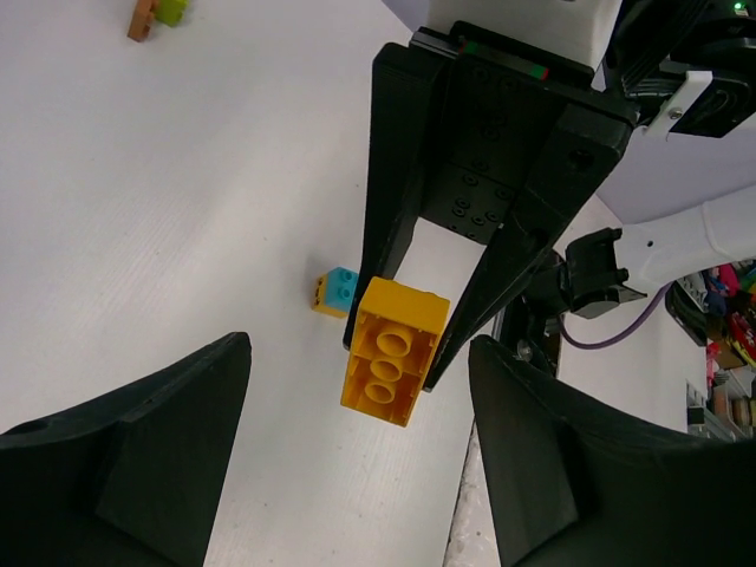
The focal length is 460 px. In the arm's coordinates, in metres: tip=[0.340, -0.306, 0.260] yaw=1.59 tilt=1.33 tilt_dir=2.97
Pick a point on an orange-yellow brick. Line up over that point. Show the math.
Orange-yellow brick: pixel (399, 324)
Going straight down, the gripper lands at: (170, 412)
Offset right in the image ≈ 0.023 m
Offset up in the image ≈ 0.012 m
Image right, in the arm's axes = (cos(yaw), sin(yaw)) = (cos(1.59), sin(1.59)) = (-0.019, 1.000)
Image up, in the arm's axes = (-sin(yaw), cos(yaw)) = (-1.000, -0.019)
Move = offset right × image right + offset up × image up = 0.023 × (-0.019, 1.000) + 0.012 × (-1.000, -0.019) = (-0.012, 0.023) m
Target = tip + move = (0.340, -0.306) + (-0.012, 0.023) = (0.328, -0.283) m
Length of the move = √((-0.012)² + 0.023²) = 0.026 m
Lined up already (within 0.02 m)? 0.026 ≥ 0.02, so no
